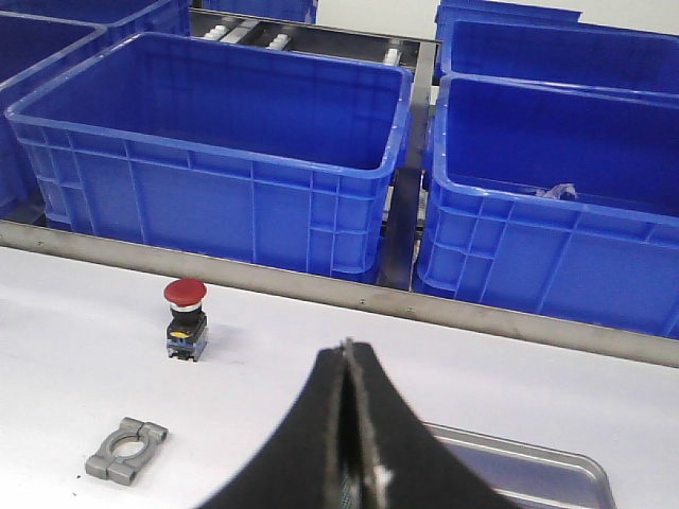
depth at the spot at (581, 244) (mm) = 521
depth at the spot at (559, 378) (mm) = 543
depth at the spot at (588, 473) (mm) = 441
